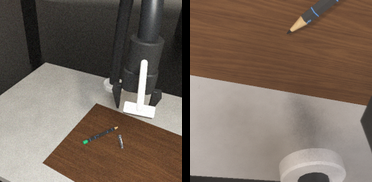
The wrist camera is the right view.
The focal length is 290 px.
- depth of pixel (356, 124) (mm): 378
- depth reading for pixel (210, 141) (mm): 376
- viewer distance to pixel (255, 136) (mm): 377
- 3D distance between pixel (356, 124) and pixel (300, 28) (mm): 170
- est. distance pixel (252, 31) to pixel (339, 87) (mm): 120
- depth offset pixel (339, 87) relative to pixel (300, 28) (mm): 63
